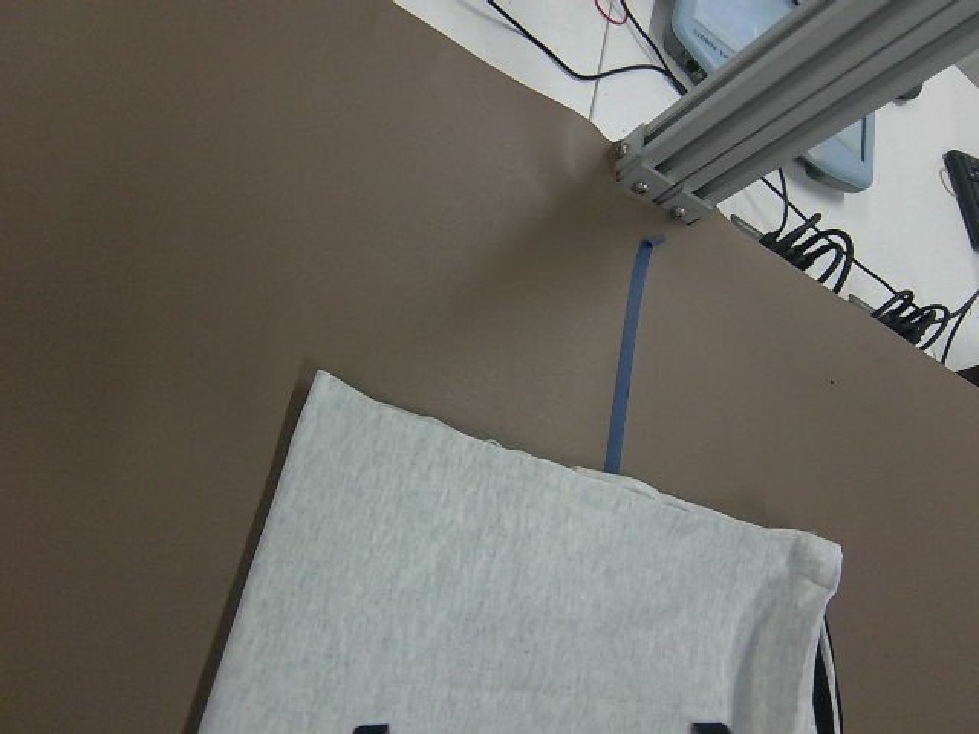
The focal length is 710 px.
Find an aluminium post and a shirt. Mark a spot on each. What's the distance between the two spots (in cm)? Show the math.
Aluminium post: at (765, 92), depth ≈ 36.7 cm
Shirt: at (505, 598), depth ≈ 33.2 cm
Difference in the image plane ≈ 28.4 cm
Depth difference = 36.7 - 33.2 = 3.5 cm
Straight-line distance = sqrt(difference in the image plane^2 + depth difference^2) = sqrt(28.4^2 + 3.5^2) = 28.6 cm
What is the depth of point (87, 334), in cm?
27.2
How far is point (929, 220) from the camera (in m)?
0.92
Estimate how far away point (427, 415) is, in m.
0.34
